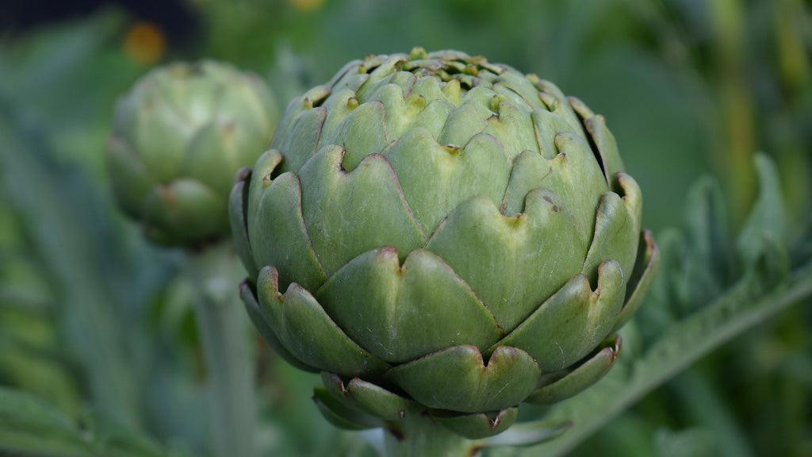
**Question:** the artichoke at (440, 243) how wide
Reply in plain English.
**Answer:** It's about 0.105 meters across.

